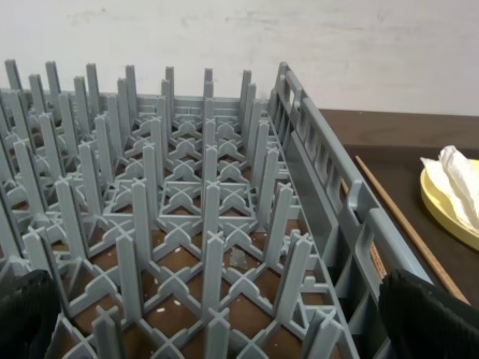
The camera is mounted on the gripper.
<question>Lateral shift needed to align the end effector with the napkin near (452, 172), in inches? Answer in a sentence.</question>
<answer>Measured left/right from the fingertips, the napkin near (452, 172) sits 10.8 in right.</answer>
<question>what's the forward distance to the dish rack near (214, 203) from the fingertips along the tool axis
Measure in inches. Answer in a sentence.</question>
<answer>The remaining forward travel before the fingers are even with the dish rack near (214, 203) is 5.9 in.</answer>
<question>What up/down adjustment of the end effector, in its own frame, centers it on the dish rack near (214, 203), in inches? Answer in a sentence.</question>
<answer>The gripper's vertical error to the dish rack near (214, 203), expressed in its own frame, is 2.6 in down.</answer>
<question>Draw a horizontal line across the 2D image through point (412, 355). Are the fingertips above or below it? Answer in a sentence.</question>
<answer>In the 2D image, the fingertips are above point (412, 355).</answer>
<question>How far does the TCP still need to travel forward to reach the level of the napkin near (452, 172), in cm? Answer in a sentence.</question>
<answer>In the gripper's forward direction, the gap from the tips to the napkin near (452, 172) measures 28.5 cm.</answer>
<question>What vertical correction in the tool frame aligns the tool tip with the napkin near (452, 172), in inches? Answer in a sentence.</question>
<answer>In the tool frame, the vertical correction needed to align with the napkin near (452, 172) is 4.3 in down.</answer>
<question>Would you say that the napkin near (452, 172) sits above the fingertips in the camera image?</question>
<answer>Yes.</answer>
